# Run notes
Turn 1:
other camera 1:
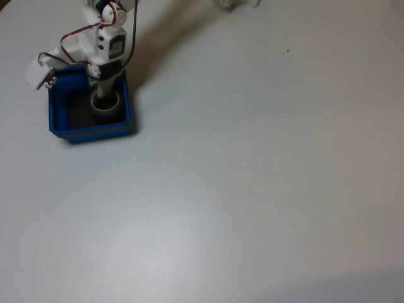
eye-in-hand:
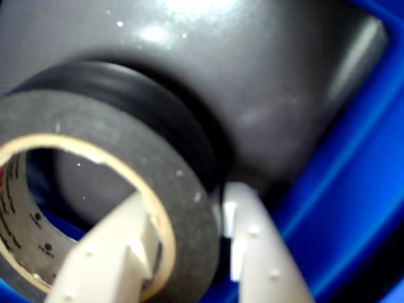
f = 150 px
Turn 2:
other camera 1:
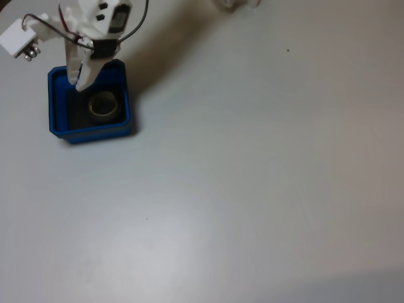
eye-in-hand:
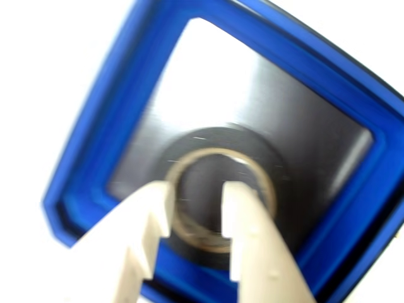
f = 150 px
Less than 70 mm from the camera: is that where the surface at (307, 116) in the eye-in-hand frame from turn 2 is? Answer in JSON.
{"value": false}
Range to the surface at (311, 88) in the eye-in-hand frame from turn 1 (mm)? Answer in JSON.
{"value_mm": 101}
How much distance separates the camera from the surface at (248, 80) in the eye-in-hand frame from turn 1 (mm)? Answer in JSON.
{"value_mm": 103}
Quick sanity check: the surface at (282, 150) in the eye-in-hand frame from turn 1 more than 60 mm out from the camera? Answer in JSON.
{"value": true}
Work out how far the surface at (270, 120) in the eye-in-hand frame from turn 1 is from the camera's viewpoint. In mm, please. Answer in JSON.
{"value_mm": 110}
